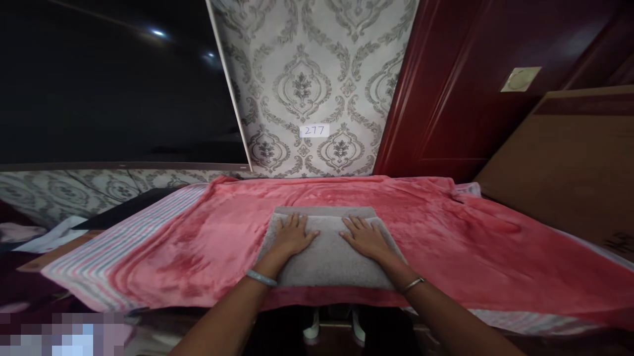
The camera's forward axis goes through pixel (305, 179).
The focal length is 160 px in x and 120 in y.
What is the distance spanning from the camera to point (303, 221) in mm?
495

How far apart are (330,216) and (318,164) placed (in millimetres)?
383

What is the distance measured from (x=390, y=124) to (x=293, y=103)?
1.350 ft

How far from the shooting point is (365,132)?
27.59 inches

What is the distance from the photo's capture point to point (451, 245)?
17.60 inches

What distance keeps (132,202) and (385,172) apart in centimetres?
116.2

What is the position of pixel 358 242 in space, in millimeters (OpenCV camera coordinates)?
(137, 218, 412)

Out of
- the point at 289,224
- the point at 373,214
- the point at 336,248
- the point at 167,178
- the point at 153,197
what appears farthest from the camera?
the point at 167,178

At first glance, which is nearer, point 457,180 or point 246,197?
point 246,197

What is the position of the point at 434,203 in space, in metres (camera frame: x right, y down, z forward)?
(0.503, 0.132, 0.622)

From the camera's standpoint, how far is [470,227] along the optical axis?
20.22 inches

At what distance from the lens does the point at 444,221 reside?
534mm

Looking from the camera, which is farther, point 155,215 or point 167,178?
point 167,178

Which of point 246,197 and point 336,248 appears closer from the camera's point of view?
point 336,248

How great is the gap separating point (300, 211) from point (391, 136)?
0.56m

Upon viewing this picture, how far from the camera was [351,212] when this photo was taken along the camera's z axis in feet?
1.79

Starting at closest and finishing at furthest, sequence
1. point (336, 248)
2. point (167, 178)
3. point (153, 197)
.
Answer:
1. point (336, 248)
2. point (153, 197)
3. point (167, 178)

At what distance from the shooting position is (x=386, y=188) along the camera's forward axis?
745mm

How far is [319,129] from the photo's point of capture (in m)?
0.69

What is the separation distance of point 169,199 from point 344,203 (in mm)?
774

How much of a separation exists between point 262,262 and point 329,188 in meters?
0.49

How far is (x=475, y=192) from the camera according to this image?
2.548ft

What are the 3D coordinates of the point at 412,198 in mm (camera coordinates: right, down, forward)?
(453, 111, 673)
